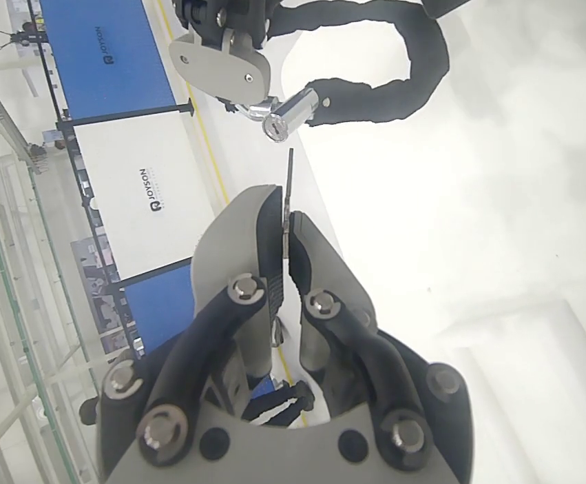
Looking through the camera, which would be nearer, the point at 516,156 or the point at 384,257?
the point at 516,156

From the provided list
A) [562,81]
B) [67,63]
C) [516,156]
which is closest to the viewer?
[562,81]

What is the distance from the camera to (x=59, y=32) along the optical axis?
2.780 meters

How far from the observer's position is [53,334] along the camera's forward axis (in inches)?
173.84

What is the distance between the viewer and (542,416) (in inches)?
14.94

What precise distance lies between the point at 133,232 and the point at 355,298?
316.2 centimetres

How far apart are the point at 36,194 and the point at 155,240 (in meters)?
2.691

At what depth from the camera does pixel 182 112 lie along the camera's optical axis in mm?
3245

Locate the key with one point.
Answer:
(290,179)

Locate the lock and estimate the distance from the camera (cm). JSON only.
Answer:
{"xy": [297, 110], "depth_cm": 21.3}

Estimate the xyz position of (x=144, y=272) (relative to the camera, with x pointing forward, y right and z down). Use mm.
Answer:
(2887, -1316, 273)

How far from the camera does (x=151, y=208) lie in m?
3.009

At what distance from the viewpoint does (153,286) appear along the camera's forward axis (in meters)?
2.842

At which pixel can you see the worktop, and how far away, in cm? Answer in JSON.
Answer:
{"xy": [545, 212], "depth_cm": 33.7}

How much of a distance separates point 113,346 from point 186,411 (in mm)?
4878

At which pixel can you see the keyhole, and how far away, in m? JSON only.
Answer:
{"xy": [272, 128], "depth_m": 0.215}

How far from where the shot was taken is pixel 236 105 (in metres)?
0.210

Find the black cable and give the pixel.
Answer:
[385, 92]

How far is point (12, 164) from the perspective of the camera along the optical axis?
4447mm

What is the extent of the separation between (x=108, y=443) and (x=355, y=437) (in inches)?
1.90

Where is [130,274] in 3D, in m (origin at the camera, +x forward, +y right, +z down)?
(2.856, -1.427, 0.283)

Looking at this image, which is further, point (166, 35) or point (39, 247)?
point (39, 247)
